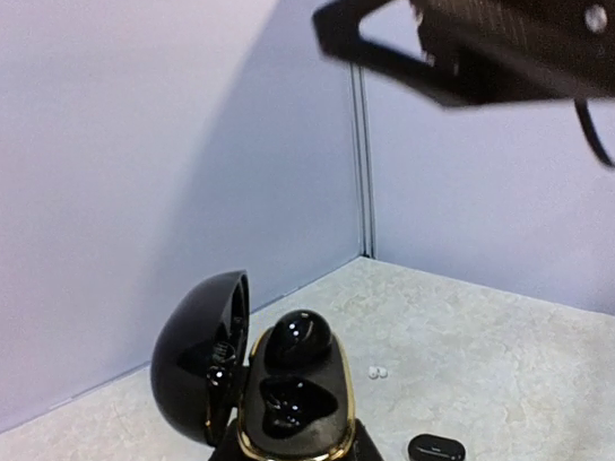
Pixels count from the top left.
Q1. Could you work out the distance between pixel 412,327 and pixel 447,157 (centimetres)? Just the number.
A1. 38.4

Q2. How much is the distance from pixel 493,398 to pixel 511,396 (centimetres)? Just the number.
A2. 2.7

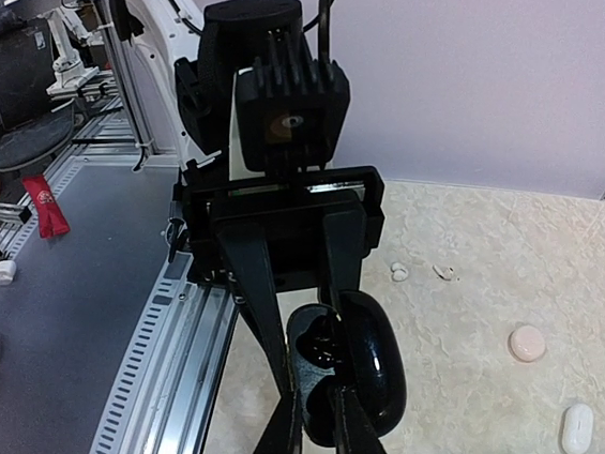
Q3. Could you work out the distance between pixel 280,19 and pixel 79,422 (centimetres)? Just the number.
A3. 48.0

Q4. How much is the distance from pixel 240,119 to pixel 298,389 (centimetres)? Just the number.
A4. 8.9

